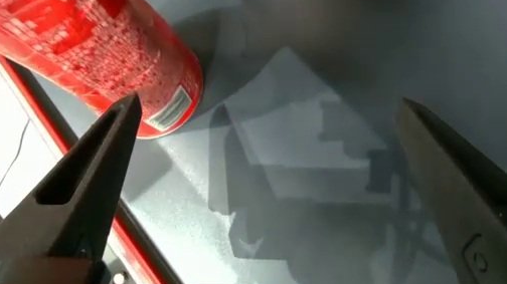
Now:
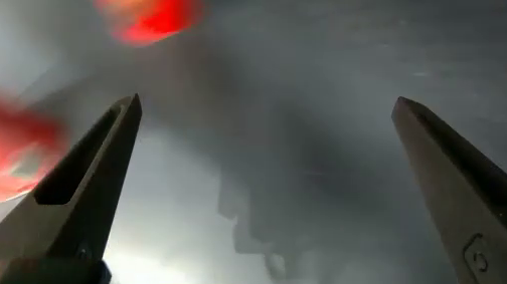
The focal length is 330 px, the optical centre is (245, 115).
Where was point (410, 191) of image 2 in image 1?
out of view
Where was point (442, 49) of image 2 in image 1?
out of view
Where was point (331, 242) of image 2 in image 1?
out of view
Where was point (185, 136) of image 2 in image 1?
[344, 93]
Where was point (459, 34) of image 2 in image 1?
out of view
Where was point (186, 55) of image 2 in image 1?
out of view
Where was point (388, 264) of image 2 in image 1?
out of view
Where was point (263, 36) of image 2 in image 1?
out of view
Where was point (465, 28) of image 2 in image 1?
out of view
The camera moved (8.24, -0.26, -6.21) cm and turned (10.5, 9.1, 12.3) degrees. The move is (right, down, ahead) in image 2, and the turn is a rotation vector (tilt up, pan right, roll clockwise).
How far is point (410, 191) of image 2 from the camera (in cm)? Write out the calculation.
Same point in image 1: out of view, so can't triangulate
Depth ≈ 26.9 cm
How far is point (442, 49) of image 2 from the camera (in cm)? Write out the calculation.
Same point in image 1: out of view, so can't triangulate
Depth ≈ 27.4 cm
